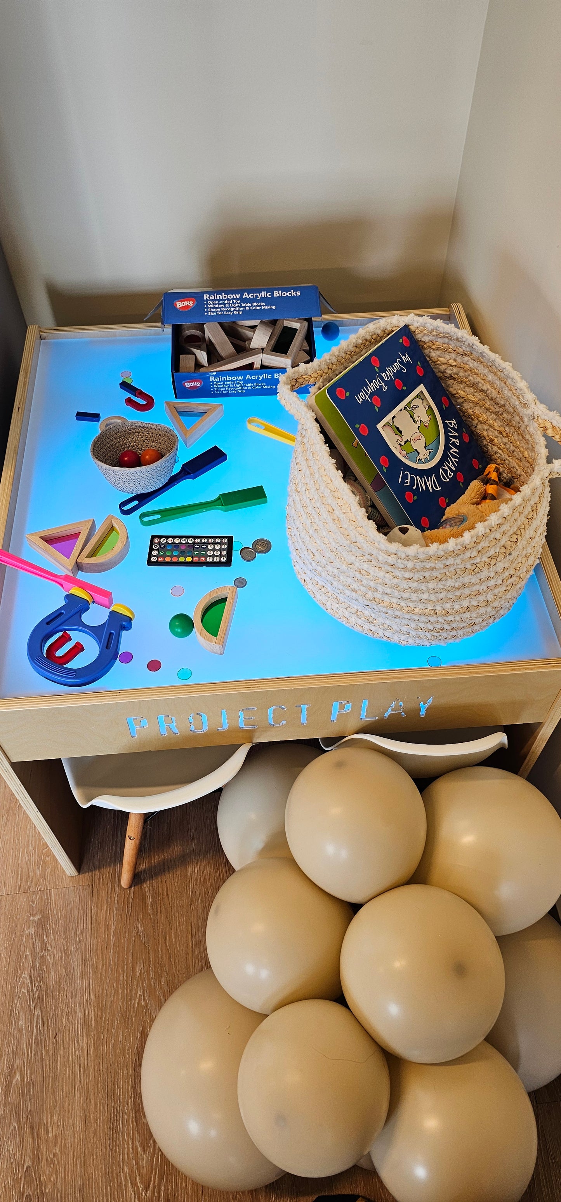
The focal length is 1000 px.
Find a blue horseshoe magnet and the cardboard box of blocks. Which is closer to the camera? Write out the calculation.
Blue horseshoe magnet: pixel (76, 624), depth ≈ 123.7 cm
Cardboard box of blocks: pixel (239, 337), depth ≈ 153.8 cm
Depths: 123.7 < 153.8
Closer: blue horseshoe magnet
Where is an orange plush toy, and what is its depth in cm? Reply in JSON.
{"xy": [471, 507], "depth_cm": 126.5}
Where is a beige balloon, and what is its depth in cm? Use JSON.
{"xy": [201, 1086], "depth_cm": 119.1}
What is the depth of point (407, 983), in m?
1.112
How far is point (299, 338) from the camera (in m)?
1.500
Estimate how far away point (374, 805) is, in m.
1.194
